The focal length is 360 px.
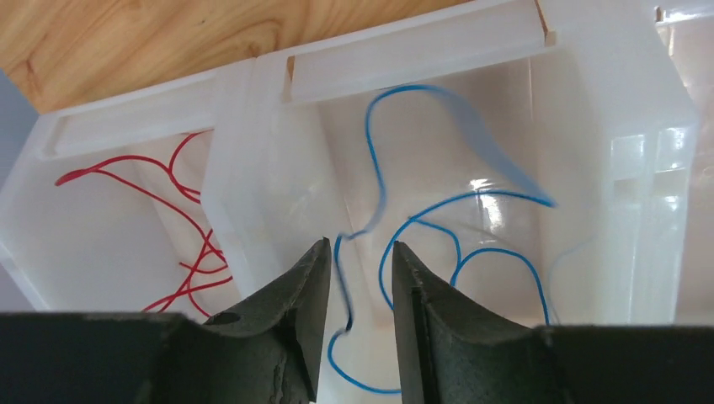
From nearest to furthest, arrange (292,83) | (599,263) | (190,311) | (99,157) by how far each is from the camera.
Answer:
(599,263), (292,83), (99,157), (190,311)

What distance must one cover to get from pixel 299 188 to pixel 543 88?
0.376ft

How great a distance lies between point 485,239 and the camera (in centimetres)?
19.7

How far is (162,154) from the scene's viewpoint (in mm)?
208

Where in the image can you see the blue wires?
[505, 194]

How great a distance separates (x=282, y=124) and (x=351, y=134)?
0.169ft

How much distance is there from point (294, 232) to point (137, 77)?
5.15 inches

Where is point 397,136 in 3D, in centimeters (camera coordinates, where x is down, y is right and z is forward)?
(-3.4, 1.7, 18.2)

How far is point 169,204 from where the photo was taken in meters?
0.22

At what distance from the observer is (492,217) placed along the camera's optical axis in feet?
0.63

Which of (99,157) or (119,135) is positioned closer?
(119,135)

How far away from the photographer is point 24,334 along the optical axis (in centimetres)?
3.3

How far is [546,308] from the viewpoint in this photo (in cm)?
20.7

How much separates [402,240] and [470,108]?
3.11 inches

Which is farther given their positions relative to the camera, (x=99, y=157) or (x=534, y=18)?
(x=99, y=157)

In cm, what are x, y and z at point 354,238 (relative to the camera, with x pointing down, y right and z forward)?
(1.9, -0.6, 21.1)

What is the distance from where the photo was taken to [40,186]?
0.553 ft

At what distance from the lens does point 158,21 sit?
17.9 centimetres
